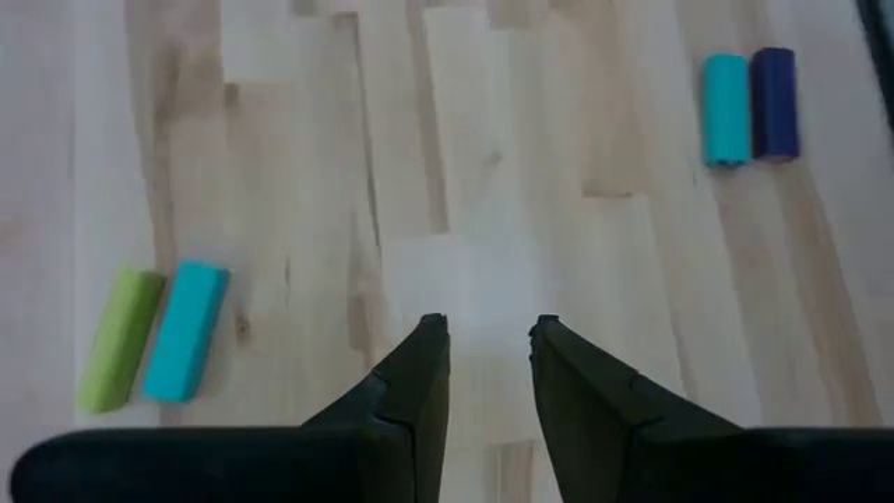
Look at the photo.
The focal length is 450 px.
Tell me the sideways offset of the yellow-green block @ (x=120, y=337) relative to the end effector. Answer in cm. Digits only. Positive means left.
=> 18.8
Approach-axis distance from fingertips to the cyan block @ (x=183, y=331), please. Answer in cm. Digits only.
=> 11.8
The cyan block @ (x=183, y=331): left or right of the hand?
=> left
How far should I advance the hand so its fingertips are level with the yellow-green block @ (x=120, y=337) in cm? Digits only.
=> 11.4
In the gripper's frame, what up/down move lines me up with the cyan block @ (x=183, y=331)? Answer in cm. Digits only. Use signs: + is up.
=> -6.7
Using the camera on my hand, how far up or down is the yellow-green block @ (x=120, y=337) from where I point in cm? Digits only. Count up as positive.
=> -6.8
